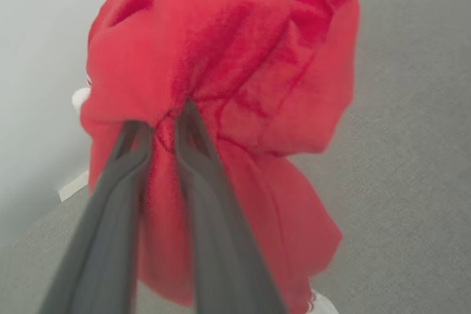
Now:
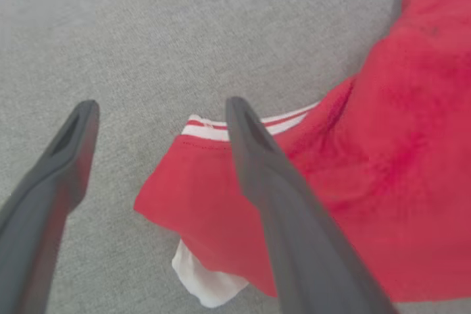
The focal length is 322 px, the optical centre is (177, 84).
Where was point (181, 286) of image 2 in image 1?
out of view
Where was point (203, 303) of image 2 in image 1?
out of view
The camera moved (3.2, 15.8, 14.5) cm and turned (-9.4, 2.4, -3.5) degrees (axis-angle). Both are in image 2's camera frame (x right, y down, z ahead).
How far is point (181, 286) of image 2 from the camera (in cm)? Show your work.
Match in image 1: out of view, so can't triangulate
Depth ≈ 18.7 cm
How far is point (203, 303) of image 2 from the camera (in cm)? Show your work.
Match in image 1: out of view, so can't triangulate
Depth ≈ 18.1 cm
